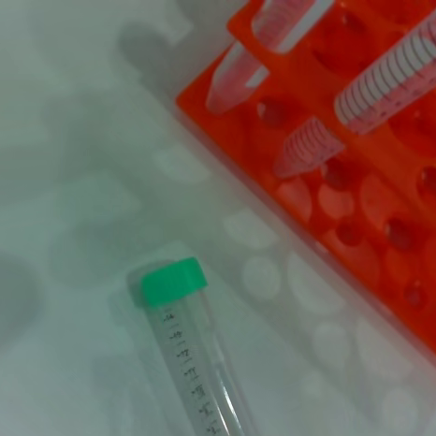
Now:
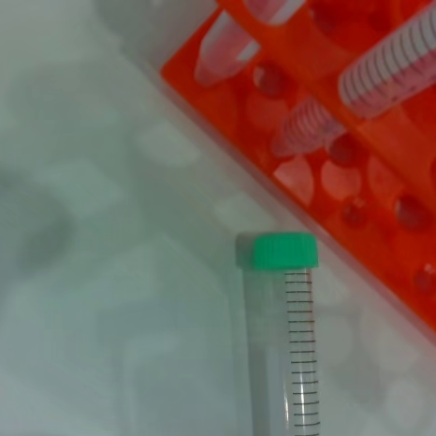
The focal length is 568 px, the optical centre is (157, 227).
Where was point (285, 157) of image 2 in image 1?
[287, 178]
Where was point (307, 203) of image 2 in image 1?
[306, 220]
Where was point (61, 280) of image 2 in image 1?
[84, 277]
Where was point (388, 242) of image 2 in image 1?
[380, 259]
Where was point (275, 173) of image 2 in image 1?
[277, 193]
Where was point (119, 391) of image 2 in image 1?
[135, 383]
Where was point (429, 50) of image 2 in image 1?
[414, 70]
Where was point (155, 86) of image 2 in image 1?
[171, 114]
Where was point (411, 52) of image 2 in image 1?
[397, 72]
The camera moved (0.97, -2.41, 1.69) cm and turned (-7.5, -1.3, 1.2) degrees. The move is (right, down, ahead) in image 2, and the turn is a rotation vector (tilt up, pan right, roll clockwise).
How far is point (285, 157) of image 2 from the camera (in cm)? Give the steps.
In image 1: (287, 178)
Lens distortion: small
Without the rotation = (287, 178) rotated by (7.5, 1.3, -1.2) degrees = (302, 98)
Shift in y = 98 − 157 = -59 px
Pixels from centre = 98 − 227 = -129 px
Depth = (focal length × move down − pixels from centre × move ahead) / shift = (568 × (-2.41) − (-129) × 1.69) / (-59) = (-1368.88 − (-218.01)) / (-59) = -1150.87 / (-59) = 19.5 cm
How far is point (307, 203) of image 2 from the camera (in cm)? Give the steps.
In image 1: (306, 220)
Lens distortion: small
Without the rotation = (306, 220) rotated by (7.5, 1.3, -1.2) degrees = (321, 141)
Shift in y = 141 − 203 = -62 px
Pixels from centre = 141 − 227 = -86 px
Depth = (focal length × move down − pixels from centre × move ahead) / shift = (568 × (-2.41) − (-86) × 1.69) / (-62) = (-1368.88 − (-145.34)) / (-62) = -1223.54 / (-62) = 19.7 cm
